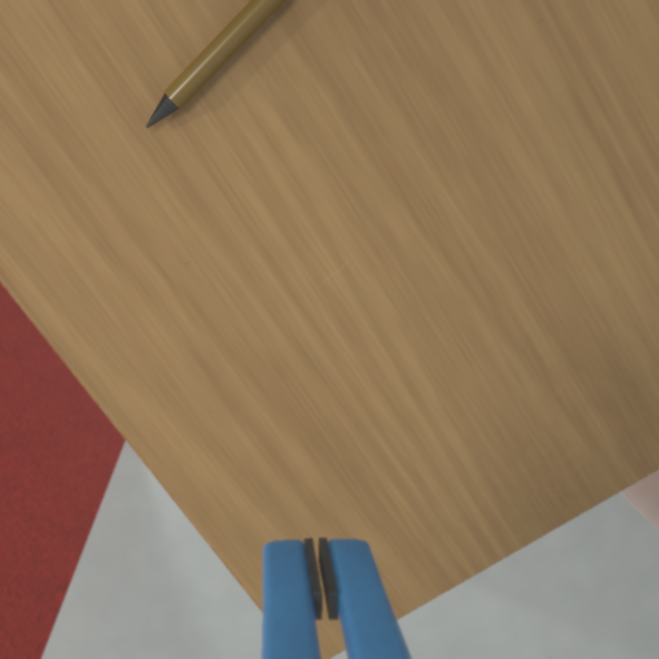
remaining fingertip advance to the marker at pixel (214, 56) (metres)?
0.242 m
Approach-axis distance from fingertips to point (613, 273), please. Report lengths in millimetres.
257 mm
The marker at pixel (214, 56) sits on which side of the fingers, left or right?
left
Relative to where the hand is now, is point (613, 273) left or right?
right
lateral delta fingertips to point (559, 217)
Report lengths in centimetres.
right: 14.6 cm
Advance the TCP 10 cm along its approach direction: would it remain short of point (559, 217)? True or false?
true
